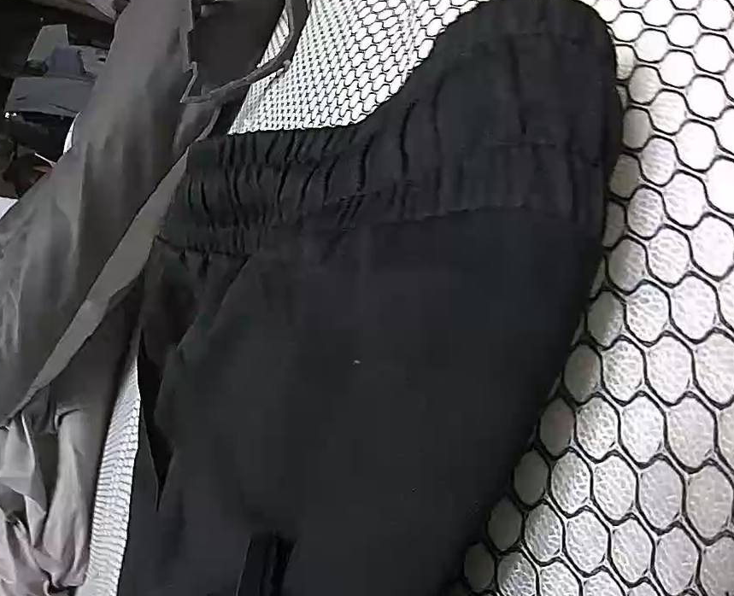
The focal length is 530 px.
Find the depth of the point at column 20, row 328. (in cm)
Its depth is about 52 cm.

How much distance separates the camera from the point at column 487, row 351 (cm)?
Maybe 9 cm.

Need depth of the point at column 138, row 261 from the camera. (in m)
The point at column 138, row 261 sits about 0.54 m away.

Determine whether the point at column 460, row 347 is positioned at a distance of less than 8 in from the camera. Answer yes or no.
Yes

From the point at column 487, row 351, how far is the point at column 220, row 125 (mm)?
About 471 mm apart.

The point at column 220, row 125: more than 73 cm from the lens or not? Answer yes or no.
No

